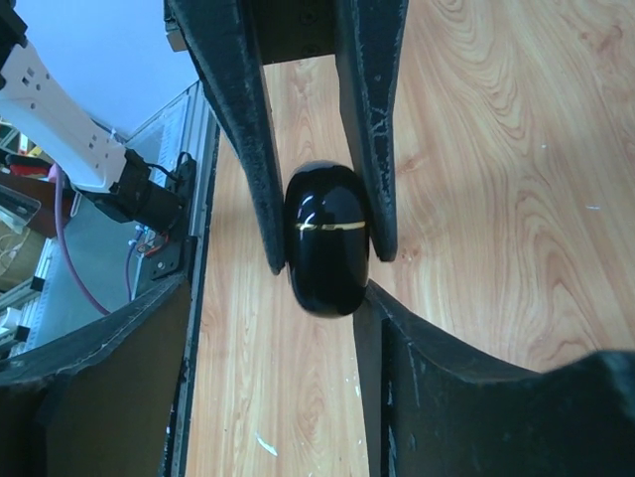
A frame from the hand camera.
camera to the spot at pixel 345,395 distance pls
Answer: about 0.360 metres
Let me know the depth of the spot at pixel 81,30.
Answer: about 0.696 metres
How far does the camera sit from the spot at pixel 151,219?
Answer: about 0.590 metres
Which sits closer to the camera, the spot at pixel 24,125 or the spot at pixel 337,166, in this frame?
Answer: the spot at pixel 337,166
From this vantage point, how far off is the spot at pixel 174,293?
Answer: about 0.123 metres
